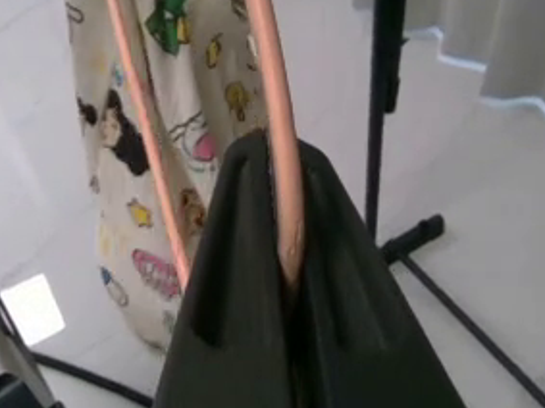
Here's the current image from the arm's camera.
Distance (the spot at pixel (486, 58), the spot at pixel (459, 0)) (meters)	0.18
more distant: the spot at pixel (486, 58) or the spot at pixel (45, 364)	spot at pixel (486, 58)
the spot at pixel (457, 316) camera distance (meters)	1.27
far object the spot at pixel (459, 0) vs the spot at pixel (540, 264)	spot at pixel (459, 0)
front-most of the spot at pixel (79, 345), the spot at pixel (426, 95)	spot at pixel (79, 345)
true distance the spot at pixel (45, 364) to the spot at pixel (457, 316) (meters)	0.83
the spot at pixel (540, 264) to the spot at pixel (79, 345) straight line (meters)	0.97
